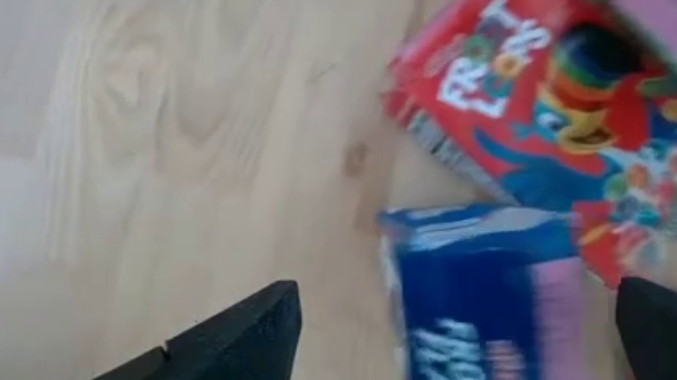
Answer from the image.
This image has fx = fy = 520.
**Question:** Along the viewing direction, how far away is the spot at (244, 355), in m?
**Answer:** approximately 0.081 m

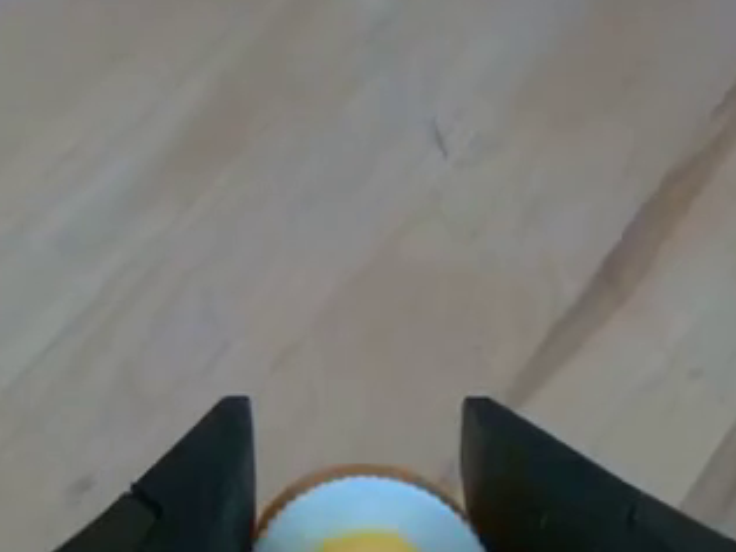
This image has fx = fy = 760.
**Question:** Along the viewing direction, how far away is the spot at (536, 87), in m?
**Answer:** approximately 0.220 m

